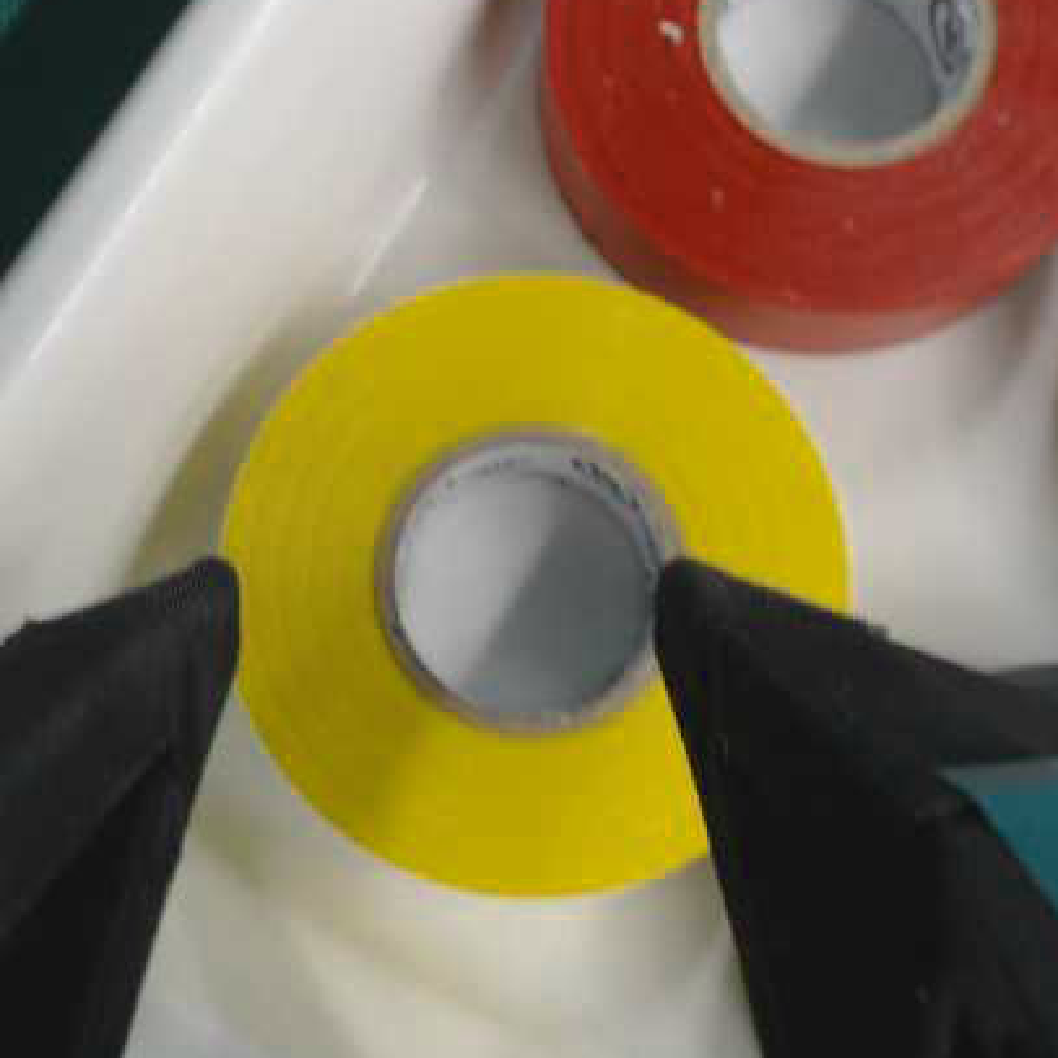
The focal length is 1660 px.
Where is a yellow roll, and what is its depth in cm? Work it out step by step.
Location: (367, 679)
Opposite edges: (361, 849), (672, 309)
Apparent size = √((672 − 361)² + (849 − 309)²) = 623 px
Actual size ≈ 7.4 cm
Depth = focal length × actual size ÷ apparent size = 1660 × 7.4 ÷ 623 = 19.7 cm
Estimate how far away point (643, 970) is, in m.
0.208
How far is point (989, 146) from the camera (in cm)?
20.6
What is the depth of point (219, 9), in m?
0.178
